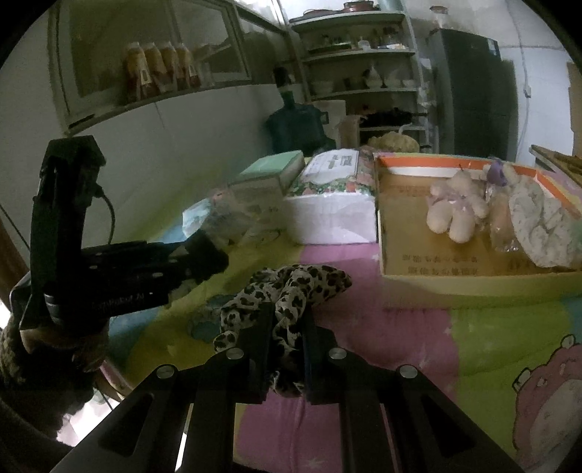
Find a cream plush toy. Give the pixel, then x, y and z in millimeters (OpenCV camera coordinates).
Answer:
[456, 211], at (148, -24, 164)

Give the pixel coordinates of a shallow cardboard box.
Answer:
[441, 271]

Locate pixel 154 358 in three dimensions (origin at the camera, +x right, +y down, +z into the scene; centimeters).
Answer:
(-11.7, 10.3, 14.9)

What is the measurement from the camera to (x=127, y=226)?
392 millimetres

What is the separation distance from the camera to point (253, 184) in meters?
0.233

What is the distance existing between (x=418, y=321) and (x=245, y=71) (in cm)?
135.9

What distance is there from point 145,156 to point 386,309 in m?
0.552

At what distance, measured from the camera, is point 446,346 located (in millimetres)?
105

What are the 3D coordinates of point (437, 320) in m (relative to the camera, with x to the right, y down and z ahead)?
(0.099, 0.055, 0.123)

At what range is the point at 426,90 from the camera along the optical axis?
1.315 m

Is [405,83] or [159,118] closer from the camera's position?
[159,118]

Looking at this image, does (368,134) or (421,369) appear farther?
(368,134)

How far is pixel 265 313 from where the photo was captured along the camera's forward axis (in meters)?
0.103

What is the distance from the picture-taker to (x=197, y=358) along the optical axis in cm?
14.5

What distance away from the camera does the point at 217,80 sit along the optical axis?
0.782 m

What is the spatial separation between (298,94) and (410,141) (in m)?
1.011

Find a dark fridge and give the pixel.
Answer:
[474,93]

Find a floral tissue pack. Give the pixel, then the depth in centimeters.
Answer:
(330, 204), 19.0 centimeters

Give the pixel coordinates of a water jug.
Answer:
(293,123)

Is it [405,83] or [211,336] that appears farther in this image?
[405,83]

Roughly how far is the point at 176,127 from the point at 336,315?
0.611 metres

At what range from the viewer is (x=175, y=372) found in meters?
0.062

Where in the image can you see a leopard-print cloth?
(293, 289)
